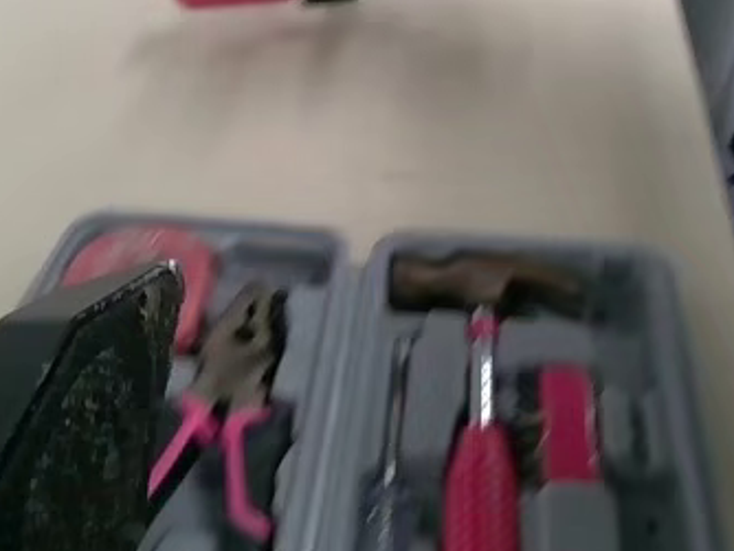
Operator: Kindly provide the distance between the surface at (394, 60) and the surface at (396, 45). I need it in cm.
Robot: 1.6 centimetres
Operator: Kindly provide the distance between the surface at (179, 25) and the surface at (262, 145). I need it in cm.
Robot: 13.4 centimetres
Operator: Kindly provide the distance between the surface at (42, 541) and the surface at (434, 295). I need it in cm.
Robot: 26.6 centimetres
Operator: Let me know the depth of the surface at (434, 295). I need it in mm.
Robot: 328 millimetres
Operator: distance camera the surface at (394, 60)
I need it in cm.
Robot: 47.2 centimetres
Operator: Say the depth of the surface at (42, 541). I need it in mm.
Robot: 67 millimetres
